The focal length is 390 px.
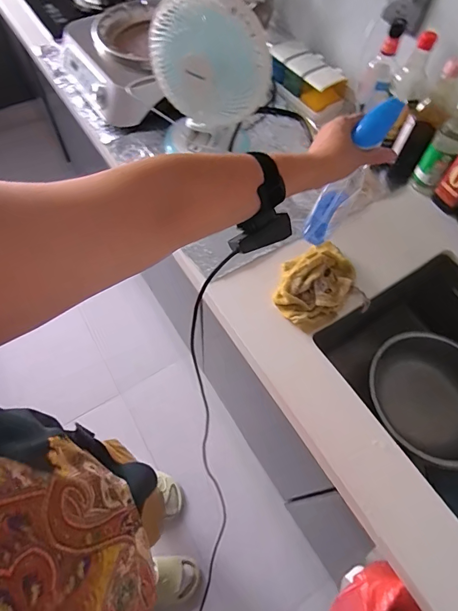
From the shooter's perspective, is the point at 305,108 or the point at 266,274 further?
the point at 305,108

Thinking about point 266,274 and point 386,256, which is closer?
point 266,274

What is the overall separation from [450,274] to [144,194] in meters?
0.744

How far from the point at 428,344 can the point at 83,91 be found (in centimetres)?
101.7

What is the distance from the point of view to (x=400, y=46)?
731mm

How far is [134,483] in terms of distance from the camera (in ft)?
1.861

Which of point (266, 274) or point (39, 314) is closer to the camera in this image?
point (39, 314)

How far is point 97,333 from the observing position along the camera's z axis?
1.465m

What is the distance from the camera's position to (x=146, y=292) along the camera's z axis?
145.3cm

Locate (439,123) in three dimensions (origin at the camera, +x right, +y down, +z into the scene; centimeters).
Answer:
(41.7, -36.2, 75.5)

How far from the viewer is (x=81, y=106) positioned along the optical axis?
0.929 metres

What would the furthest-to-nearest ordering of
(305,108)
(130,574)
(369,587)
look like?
(305,108)
(369,587)
(130,574)

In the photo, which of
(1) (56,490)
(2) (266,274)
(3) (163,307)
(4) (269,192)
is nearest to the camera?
(1) (56,490)

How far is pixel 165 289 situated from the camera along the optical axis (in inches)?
56.93

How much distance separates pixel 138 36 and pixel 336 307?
0.876m

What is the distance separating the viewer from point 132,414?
57.20 inches

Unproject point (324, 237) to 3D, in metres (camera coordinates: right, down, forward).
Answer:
(0.157, -0.113, 0.638)

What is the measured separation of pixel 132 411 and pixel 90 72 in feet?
3.580

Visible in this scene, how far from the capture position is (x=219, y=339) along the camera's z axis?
114.8cm

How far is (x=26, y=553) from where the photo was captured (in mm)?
179

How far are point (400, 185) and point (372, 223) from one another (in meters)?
0.105

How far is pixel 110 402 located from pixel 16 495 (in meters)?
1.328

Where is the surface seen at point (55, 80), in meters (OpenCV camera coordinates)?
(-0.455, -0.591, 0.982)
